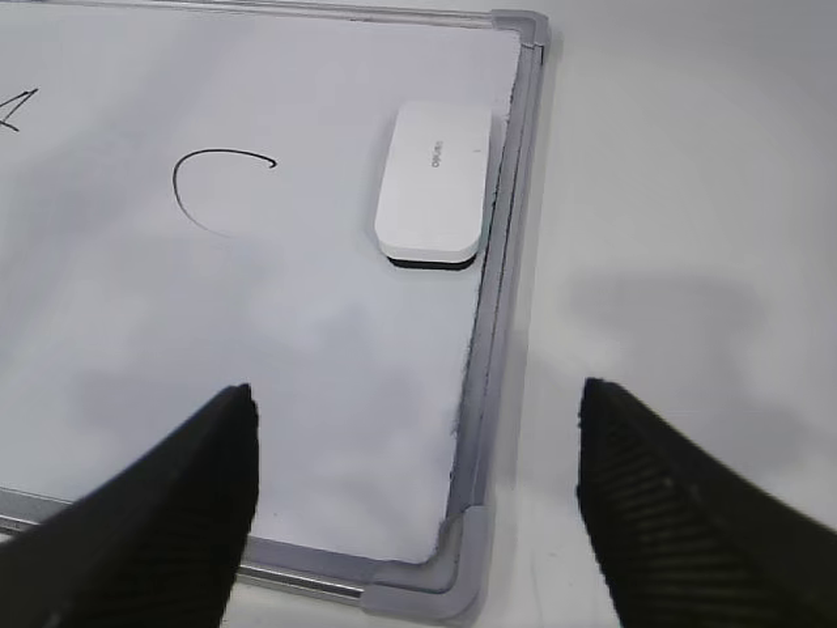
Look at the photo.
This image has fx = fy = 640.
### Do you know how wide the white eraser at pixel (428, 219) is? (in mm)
60 mm

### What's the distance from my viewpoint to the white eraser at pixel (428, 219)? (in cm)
36.7 cm

